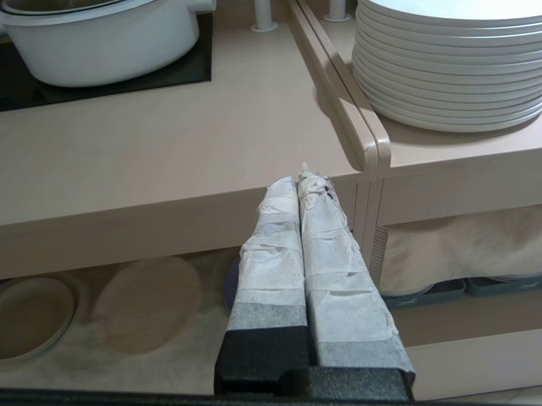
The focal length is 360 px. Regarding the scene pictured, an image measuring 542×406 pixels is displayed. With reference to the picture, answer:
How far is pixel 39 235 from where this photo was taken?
0.390 metres

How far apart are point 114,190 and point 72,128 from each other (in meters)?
0.173

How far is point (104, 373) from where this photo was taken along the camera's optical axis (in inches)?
26.56

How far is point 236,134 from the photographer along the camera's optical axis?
1.472ft

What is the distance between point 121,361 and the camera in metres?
0.683

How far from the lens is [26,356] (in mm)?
680

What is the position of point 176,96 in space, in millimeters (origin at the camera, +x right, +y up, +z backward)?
(-141, 160, -537)

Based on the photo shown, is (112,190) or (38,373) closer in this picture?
(112,190)

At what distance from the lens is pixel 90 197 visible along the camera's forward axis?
0.393 metres

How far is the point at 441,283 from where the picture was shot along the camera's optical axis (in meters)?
0.731

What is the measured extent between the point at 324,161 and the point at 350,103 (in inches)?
3.36

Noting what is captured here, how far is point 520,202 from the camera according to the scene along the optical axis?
1.452ft

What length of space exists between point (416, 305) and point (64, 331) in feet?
2.380

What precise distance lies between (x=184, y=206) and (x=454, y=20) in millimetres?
313

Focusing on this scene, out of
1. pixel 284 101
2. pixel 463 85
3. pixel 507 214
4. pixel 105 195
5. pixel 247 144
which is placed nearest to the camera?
pixel 463 85

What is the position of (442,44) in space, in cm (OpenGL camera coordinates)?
(16.3, 15.0, -34.3)

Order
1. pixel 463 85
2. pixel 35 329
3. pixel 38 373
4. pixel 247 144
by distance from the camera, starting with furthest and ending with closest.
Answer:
pixel 35 329
pixel 38 373
pixel 247 144
pixel 463 85

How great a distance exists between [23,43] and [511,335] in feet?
3.325

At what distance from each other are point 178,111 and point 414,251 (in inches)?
18.03

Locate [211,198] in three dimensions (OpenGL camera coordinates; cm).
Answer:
(-6.3, 0.4, -37.9)

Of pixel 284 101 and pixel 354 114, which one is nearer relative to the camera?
pixel 354 114

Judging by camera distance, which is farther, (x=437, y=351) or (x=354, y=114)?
(x=437, y=351)

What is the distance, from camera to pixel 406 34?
1.162 ft
